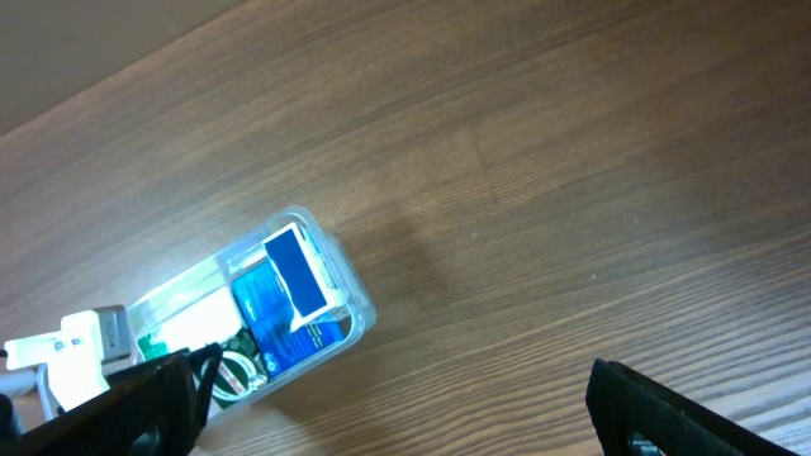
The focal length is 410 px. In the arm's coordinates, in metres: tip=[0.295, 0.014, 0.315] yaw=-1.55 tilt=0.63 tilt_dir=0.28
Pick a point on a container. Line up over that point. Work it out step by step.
Container: pixel (181, 317)
Going straight down, the gripper lands at: (463, 317)
Gap right in the picture ≈ -0.294 m
Gap up in the picture ≈ -0.004 m
Picture right, in the arm's axes = (cos(yaw), sin(yaw)) = (cos(-1.55), sin(-1.55)) = (0.021, -1.000)
Picture up, in the arm's axes = (-sin(yaw), cos(yaw)) = (1.000, 0.021)
Move = gap right × picture right + gap up × picture up = -0.294 × (0.021, -1.000) + (-0.004) × (1.000, 0.021) = (-0.010, 0.294) m
New position = tip + move = (0.295, 0.014) + (-0.010, 0.294) = (0.285, 0.308) m
Distance to move = √((-0.010)² + 0.294²) = 0.294 m
Lined up already (within 0.02 m)? 0.294 ≥ 0.02, so no
